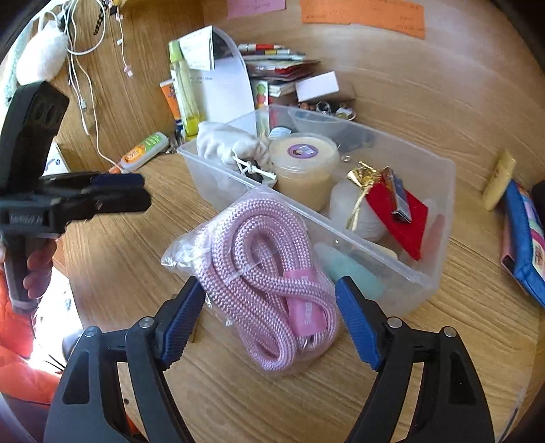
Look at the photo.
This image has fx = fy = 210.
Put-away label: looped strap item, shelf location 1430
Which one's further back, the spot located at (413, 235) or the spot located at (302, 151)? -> the spot located at (302, 151)
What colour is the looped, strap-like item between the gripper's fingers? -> pink
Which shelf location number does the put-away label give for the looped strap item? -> 1430
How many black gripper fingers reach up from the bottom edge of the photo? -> two
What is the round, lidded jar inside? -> a clear plastic bin
